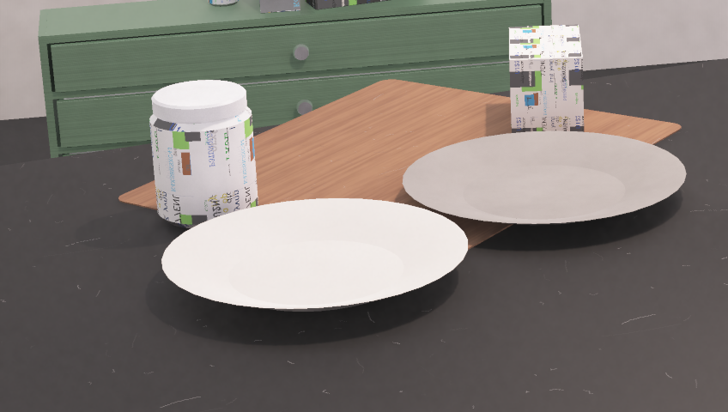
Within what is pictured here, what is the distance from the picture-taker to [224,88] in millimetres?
1818

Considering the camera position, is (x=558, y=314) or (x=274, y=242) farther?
(x=274, y=242)

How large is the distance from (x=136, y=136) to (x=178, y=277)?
2127mm

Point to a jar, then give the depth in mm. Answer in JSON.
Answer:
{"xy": [203, 151], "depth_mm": 1784}

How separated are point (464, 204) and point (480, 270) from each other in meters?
0.131

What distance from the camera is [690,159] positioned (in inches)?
75.48

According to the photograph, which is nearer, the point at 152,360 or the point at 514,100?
the point at 152,360

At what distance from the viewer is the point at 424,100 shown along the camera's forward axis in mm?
2117

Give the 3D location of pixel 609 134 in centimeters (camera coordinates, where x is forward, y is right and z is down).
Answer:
(199.0, 22.1, -6.4)

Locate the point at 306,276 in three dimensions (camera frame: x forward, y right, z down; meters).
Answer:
(1.689, -0.044, 0.054)

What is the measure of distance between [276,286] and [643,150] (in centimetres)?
39.0

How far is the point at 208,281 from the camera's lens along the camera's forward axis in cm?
167.3

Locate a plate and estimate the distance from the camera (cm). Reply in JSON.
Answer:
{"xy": [314, 253], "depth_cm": 173.5}

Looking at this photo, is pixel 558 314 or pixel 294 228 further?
pixel 294 228

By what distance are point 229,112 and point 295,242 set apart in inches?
4.77

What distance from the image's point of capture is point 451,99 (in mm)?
2115

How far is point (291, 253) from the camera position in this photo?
5.700 ft

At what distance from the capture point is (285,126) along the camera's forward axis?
206.3 centimetres

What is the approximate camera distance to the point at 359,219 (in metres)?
1.776
